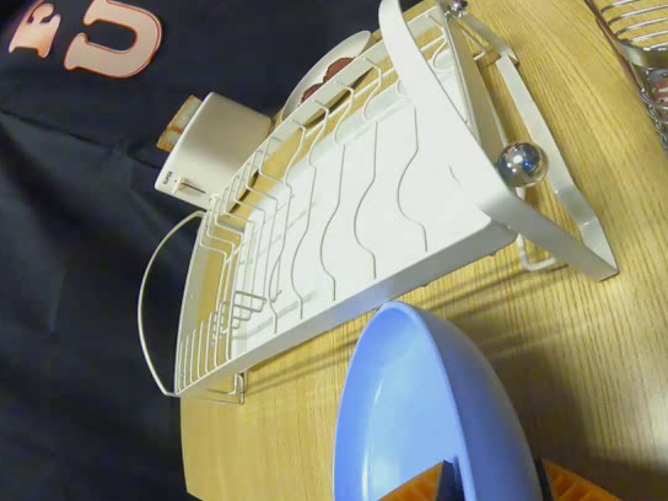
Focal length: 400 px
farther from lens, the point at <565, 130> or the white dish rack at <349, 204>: The white dish rack at <349, 204>
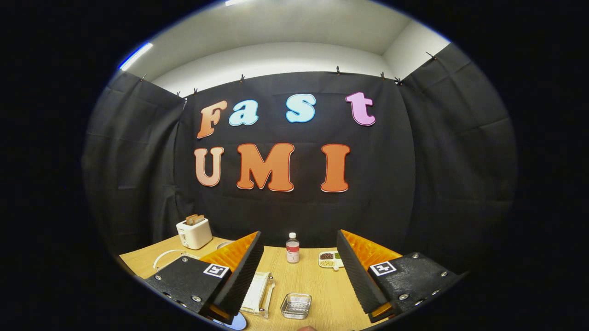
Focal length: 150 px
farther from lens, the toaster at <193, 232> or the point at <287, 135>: The point at <287, 135>
